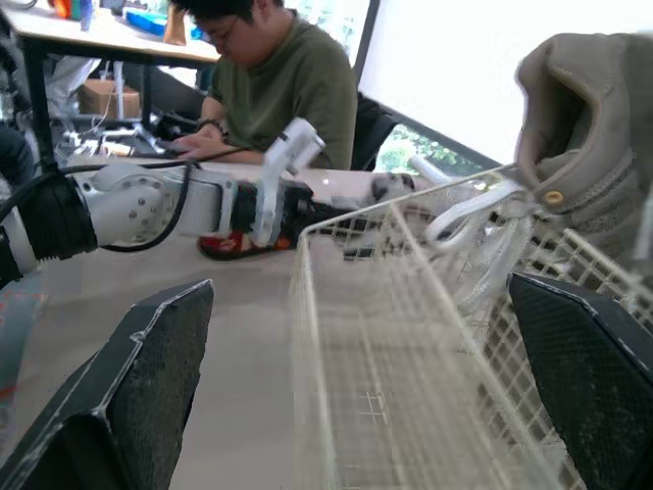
<question>Which is farther out, the surface at 225,324 or the surface at 551,227?</question>
<answer>surface at 225,324</answer>
<question>What's the camera depth reading for the surface at 415,349 in mm? Digits only.</question>
<answer>358</answer>
<question>Which is the more distant of the surface at 494,234 and the surface at 598,466?</question>
<answer>surface at 494,234</answer>
<question>What's the distance to the surface at 229,277 from the camera position in mm? Digits only.</question>
<answer>410</answer>
<question>Quick sanity check: the surface at 359,327 more than 700 mm out from the camera?</question>
<answer>no</answer>
<question>how far apart the surface at 229,277 and the surface at 359,327
Report lengths in mm. Digits only.</question>
<answer>143</answer>
